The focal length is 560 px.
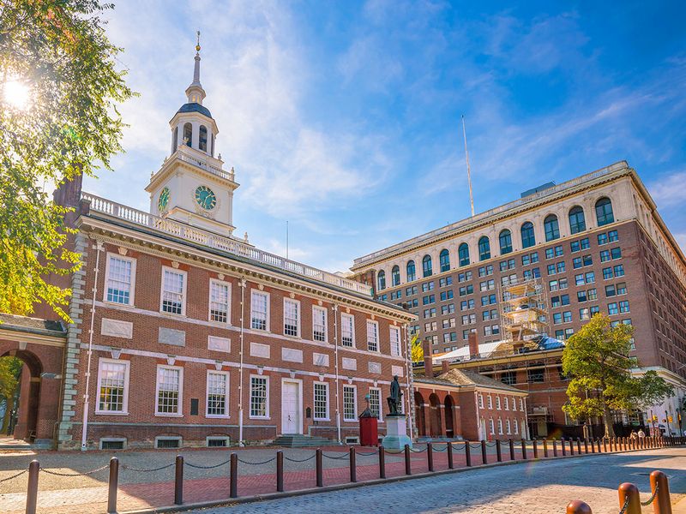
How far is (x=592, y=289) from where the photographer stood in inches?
2958

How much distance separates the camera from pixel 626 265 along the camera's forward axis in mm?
72500

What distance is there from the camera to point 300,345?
3275cm

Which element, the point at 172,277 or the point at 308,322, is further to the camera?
the point at 308,322

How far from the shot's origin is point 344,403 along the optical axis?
34.8 meters

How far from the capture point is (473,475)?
61.3 feet

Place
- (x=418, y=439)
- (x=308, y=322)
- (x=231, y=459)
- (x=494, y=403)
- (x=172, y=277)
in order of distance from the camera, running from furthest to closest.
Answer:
(x=494, y=403) → (x=418, y=439) → (x=308, y=322) → (x=172, y=277) → (x=231, y=459)

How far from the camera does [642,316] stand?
227 ft

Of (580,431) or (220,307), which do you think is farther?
(580,431)

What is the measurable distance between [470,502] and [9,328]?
17.5 m

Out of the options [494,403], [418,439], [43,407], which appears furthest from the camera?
[494,403]

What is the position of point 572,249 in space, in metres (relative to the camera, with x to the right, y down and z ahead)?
(32.32, -1.03, 79.19)

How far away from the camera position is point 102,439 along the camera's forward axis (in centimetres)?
2256

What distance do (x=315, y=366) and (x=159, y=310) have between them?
10868 millimetres

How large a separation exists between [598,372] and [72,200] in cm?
4290

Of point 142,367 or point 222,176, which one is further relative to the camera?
point 222,176

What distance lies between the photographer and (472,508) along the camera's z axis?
1146 centimetres

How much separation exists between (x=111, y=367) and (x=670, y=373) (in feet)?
225

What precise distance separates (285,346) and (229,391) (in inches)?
185

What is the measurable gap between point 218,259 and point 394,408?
11535mm

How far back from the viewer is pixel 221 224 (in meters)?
44.1

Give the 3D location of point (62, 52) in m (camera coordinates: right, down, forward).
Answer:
(-7.79, -5.67, 15.59)

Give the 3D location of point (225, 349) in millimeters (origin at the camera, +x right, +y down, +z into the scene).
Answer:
(-5956, 4656, 28391)
